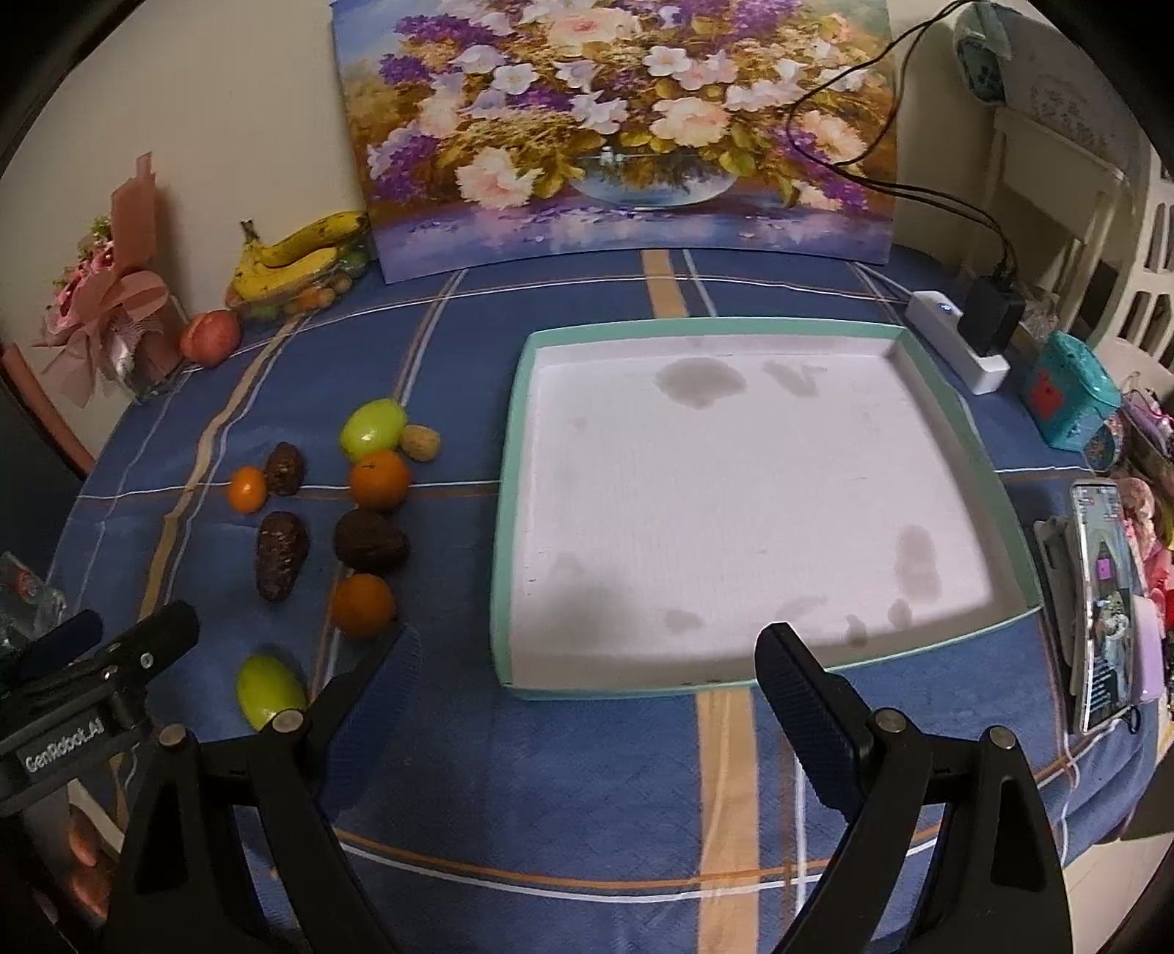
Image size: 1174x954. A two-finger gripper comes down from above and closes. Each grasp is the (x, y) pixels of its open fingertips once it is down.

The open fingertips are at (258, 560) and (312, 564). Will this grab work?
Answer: Yes

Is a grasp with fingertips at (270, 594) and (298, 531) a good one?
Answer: No

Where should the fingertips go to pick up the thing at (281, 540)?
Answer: [[255, 582], [318, 535]]

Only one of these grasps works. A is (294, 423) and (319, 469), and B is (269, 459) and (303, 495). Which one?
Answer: B

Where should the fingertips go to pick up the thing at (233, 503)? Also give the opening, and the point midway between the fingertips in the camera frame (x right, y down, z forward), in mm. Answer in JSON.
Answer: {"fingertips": [[236, 530], [299, 438]], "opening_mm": 87, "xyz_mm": [-239, -16, 278]}

